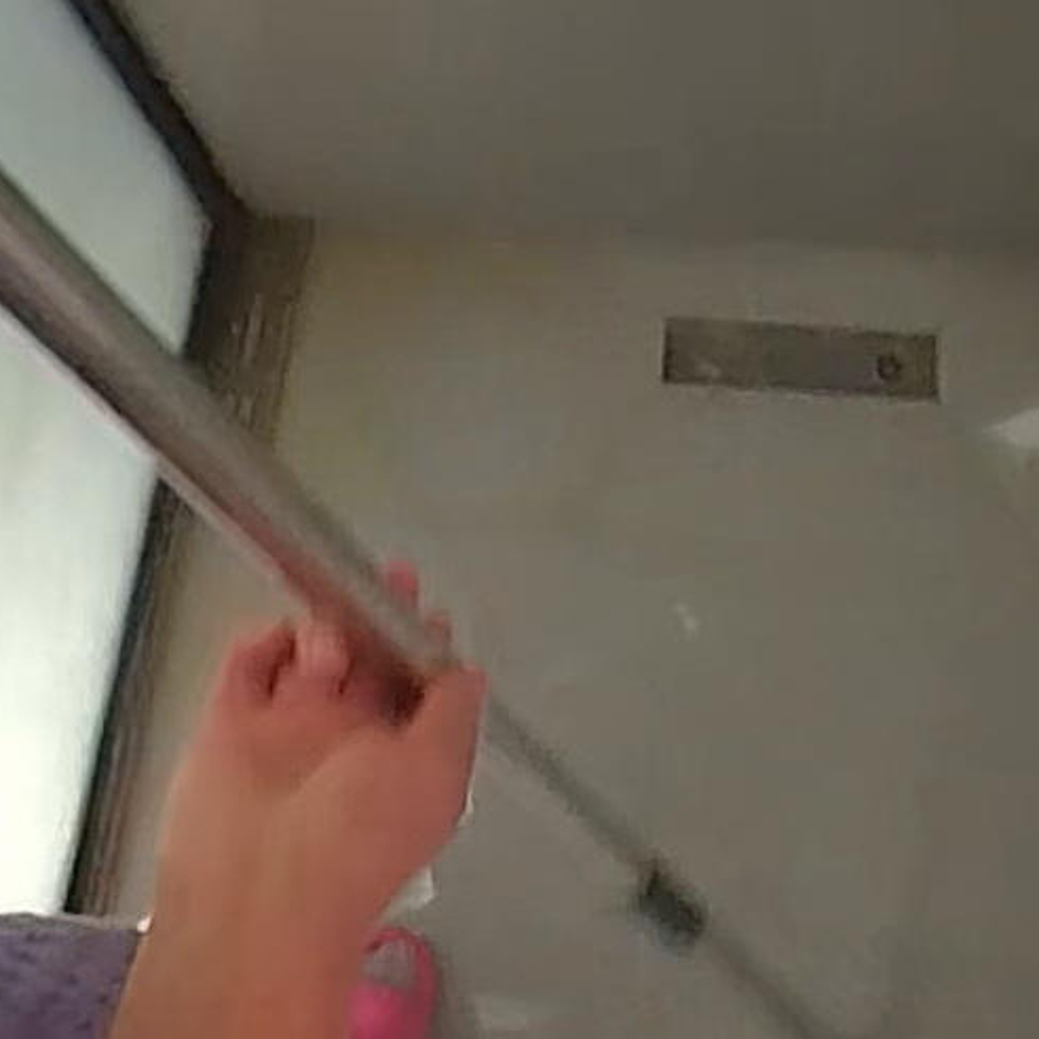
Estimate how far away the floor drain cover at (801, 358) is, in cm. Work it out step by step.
Edges: (661, 349), (938, 367)
Physical size ≈ 31.6 cm
Size in the image = √((938 − 661)² + (367 − 349)²) = 278 px
Focal length ≈ 1250 px
Depth = focal length × physical size ÷ size in the image = 1250 × 31.6 ÷ 278 = 142.1 cm
